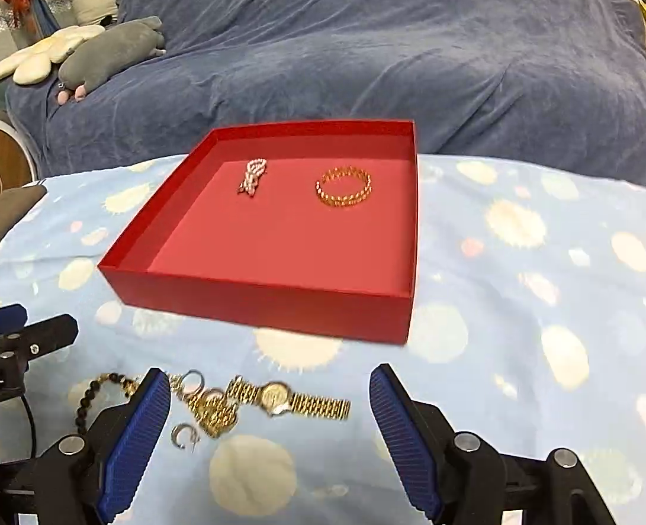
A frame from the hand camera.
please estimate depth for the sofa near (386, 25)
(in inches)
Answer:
The depth is 35.7 inches.
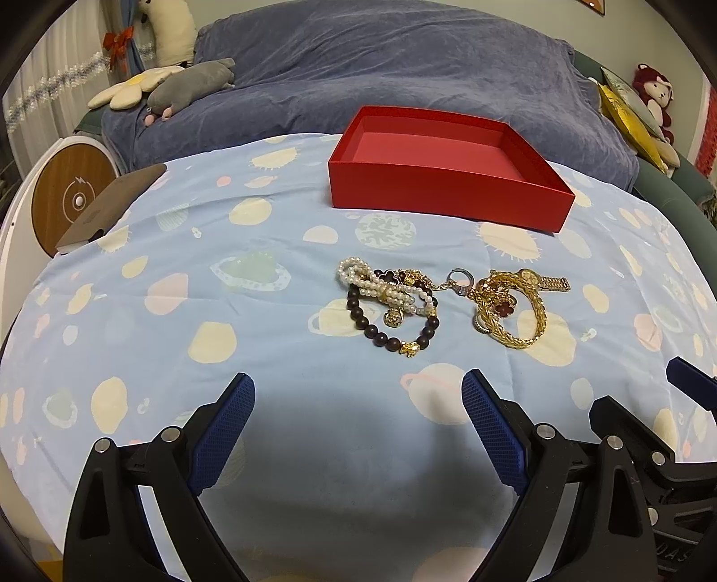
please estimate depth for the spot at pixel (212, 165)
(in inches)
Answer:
The depth is 13.4 inches.
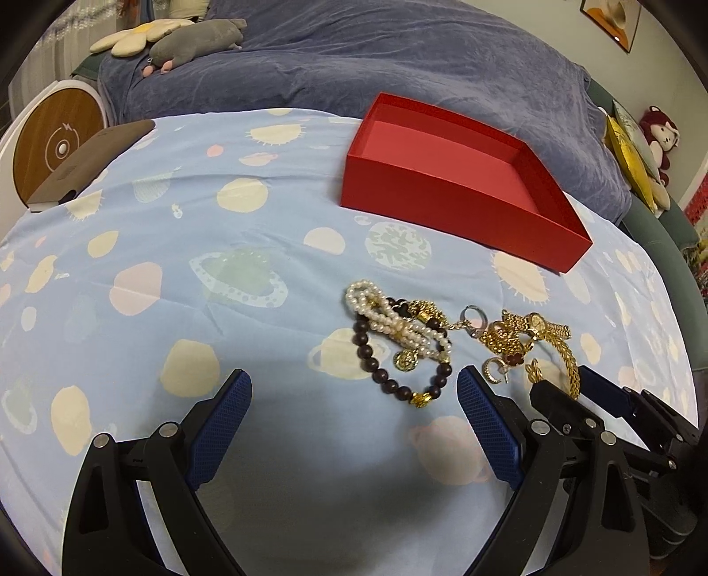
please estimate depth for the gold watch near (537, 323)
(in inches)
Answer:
The depth is 7.2 inches.
